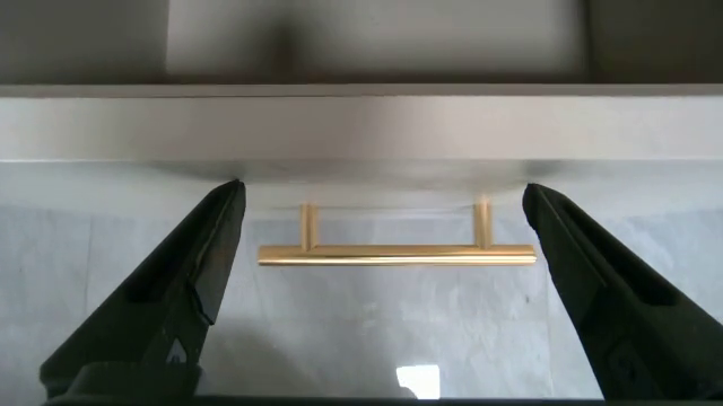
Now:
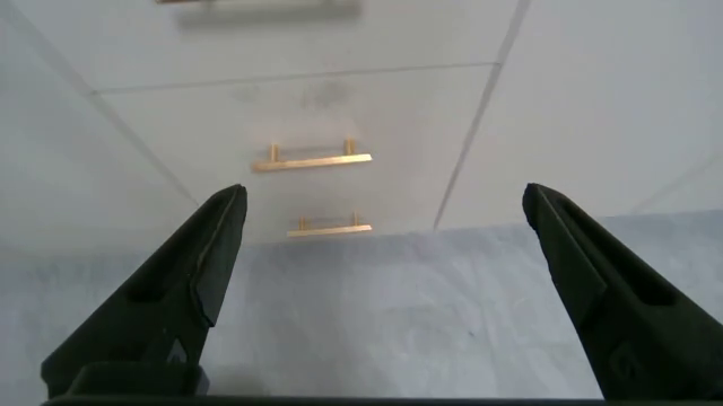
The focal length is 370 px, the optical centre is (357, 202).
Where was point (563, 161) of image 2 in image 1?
out of view
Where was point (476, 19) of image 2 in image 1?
out of view
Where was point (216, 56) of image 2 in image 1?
out of view
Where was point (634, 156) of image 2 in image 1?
out of view
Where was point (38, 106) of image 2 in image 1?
out of view
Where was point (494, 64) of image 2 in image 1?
out of view
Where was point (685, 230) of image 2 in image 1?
out of view
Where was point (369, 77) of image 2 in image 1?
out of view
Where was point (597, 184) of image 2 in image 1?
out of view
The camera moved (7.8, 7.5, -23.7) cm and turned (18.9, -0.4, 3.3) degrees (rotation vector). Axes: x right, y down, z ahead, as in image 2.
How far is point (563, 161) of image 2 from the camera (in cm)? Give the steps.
Same point in image 1: out of view, so can't triangulate
Depth ≈ 59.5 cm
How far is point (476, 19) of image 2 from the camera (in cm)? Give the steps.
Same point in image 1: out of view, so can't triangulate
Depth ≈ 34.2 cm
